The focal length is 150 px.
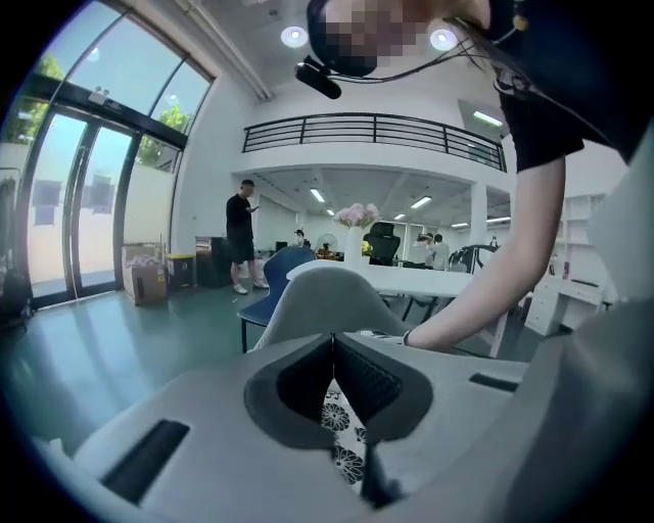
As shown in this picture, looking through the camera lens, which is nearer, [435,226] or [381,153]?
[381,153]

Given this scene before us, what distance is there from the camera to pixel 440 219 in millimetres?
5065

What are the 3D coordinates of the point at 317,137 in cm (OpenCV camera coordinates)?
(-23.6, -253.0, 267.9)

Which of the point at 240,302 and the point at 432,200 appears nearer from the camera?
the point at 240,302

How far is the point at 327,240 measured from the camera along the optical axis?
497.8 centimetres

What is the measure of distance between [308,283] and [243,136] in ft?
14.591

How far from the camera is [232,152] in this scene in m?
2.748

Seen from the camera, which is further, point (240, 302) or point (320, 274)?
point (240, 302)

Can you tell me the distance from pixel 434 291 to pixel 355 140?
3.261 m

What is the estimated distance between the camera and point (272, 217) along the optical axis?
16.549 ft

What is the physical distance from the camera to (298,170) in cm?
333.0

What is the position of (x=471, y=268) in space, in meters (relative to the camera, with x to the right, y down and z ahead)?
(2.482, 0.146, 2.108)

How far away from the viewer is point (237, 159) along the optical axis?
2.846 m

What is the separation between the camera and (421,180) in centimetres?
307.2

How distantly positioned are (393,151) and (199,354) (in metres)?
3.739

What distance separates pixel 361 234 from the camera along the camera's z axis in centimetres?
65.0

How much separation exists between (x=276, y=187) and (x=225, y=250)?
3.148m
